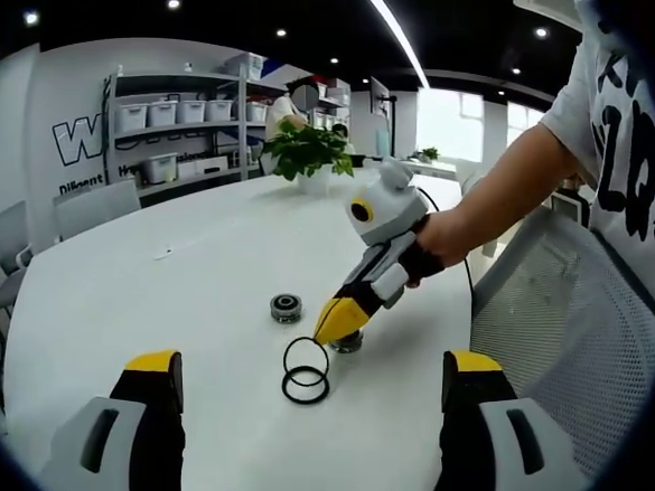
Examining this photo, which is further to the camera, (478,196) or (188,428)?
(478,196)

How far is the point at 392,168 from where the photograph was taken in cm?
22.3

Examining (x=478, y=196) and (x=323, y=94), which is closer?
(x=478, y=196)

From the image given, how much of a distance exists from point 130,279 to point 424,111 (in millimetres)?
6074

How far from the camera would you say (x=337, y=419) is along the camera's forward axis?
169mm

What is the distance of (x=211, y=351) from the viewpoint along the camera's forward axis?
0.756 feet

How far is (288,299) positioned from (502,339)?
0.290 metres

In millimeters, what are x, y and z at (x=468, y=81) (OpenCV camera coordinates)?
(3283, -3802, 3764)

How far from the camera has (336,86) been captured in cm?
407.8

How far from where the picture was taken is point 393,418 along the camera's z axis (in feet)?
0.549

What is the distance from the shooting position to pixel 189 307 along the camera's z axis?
29.7 cm

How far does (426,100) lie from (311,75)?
279.1 centimetres

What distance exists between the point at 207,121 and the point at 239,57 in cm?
104.0

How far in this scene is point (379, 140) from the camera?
2044 mm

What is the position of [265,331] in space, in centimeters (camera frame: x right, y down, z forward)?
(-7.5, 10.5, 27.0)

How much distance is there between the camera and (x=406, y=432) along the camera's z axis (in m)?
0.153

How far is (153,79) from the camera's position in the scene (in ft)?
4.311

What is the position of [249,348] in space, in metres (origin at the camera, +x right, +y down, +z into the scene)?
(-0.089, 0.118, 0.244)

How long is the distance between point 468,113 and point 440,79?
1.028m

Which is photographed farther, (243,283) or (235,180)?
(235,180)

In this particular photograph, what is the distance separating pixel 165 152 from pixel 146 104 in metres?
0.831

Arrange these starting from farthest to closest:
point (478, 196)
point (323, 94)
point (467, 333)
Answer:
point (323, 94)
point (467, 333)
point (478, 196)

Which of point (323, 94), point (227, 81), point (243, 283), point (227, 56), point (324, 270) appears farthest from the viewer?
point (323, 94)
